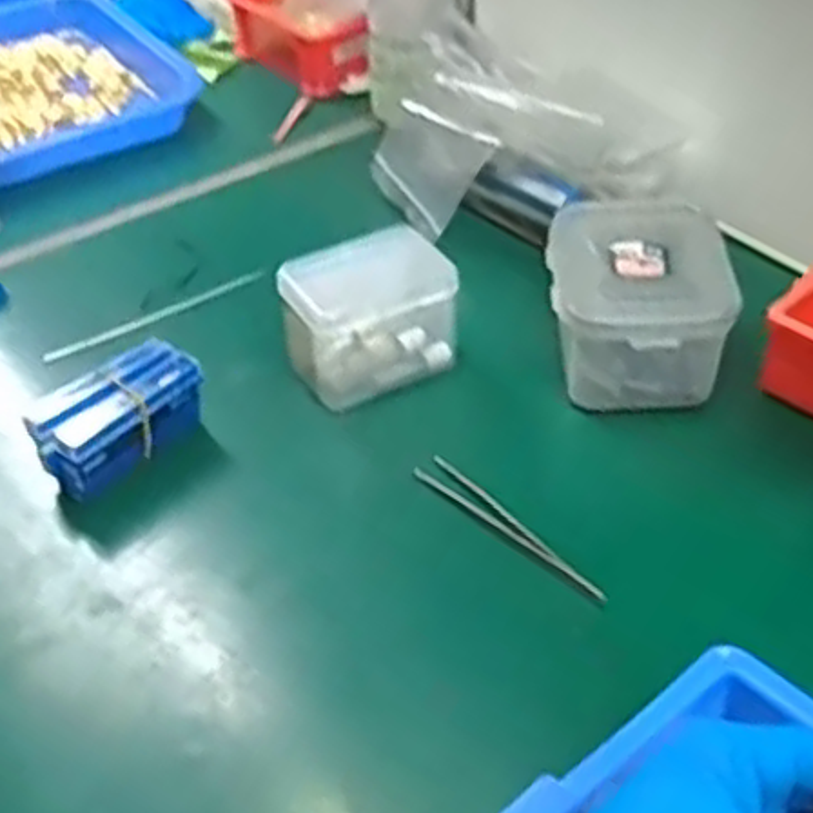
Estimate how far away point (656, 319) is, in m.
0.620
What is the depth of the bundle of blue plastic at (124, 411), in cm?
61.9
